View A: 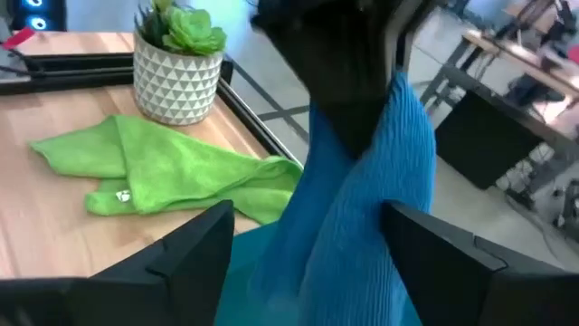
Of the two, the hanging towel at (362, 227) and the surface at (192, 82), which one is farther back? The surface at (192, 82).
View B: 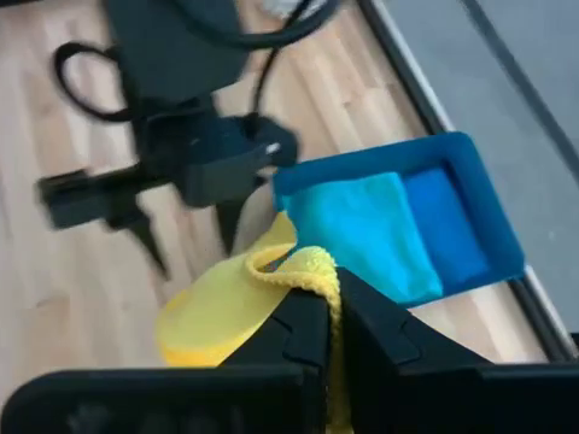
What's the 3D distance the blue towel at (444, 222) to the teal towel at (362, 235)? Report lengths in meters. Approx. 0.112 metres.
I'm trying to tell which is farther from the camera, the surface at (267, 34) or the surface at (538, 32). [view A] The surface at (538, 32).
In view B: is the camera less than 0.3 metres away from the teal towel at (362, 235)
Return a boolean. False
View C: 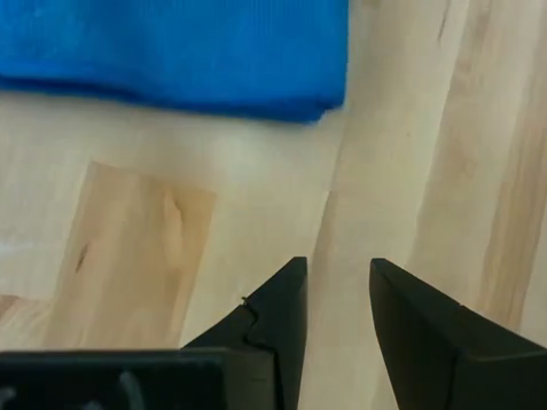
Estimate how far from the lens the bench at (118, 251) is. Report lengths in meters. Approx. 0.133 metres.
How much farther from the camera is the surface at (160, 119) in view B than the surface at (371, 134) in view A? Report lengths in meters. 0.125 metres.
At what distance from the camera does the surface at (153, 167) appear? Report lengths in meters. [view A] Approx. 0.398 metres.
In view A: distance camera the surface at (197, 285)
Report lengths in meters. Approx. 0.070 metres.
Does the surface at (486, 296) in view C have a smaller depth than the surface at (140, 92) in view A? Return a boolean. True
